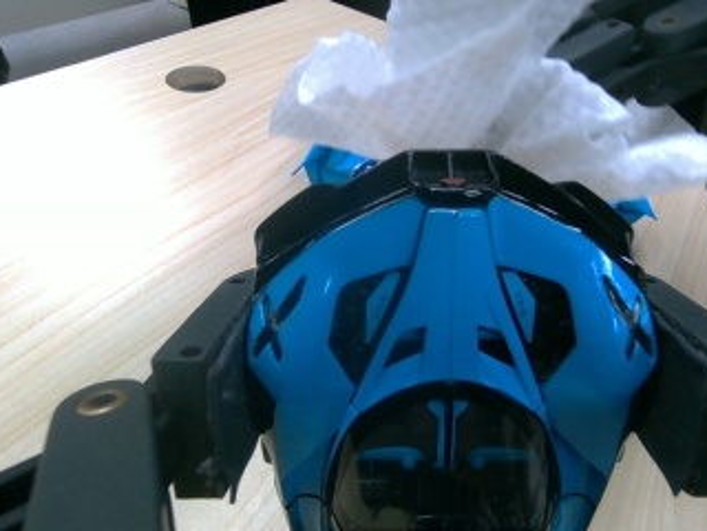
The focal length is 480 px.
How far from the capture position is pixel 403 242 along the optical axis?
6.6 cm

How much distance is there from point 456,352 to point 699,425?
0.035m

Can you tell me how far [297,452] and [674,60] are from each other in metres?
0.118

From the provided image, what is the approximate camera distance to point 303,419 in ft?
0.240

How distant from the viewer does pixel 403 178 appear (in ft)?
0.228

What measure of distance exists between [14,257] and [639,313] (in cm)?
30.8

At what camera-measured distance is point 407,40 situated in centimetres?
10.8

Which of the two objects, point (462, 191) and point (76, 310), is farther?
point (76, 310)

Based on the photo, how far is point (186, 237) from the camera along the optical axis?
0.294 m

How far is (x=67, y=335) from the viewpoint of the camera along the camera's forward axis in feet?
0.800

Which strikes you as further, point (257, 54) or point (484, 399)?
point (257, 54)

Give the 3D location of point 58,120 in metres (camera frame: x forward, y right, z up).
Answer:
(0.368, -0.215, 0.106)

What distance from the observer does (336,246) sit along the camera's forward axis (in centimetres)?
6.9

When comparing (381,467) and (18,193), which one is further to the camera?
(18,193)

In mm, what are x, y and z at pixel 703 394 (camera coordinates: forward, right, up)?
(61, 48, -18)

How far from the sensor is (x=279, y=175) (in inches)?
13.48

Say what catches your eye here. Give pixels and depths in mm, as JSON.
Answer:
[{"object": "glossy blue-and-black mouse-shaped shell", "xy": [447, 332], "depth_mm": 66}, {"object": "towel", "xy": [476, 78], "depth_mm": 104}]

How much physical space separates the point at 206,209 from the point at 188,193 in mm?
20
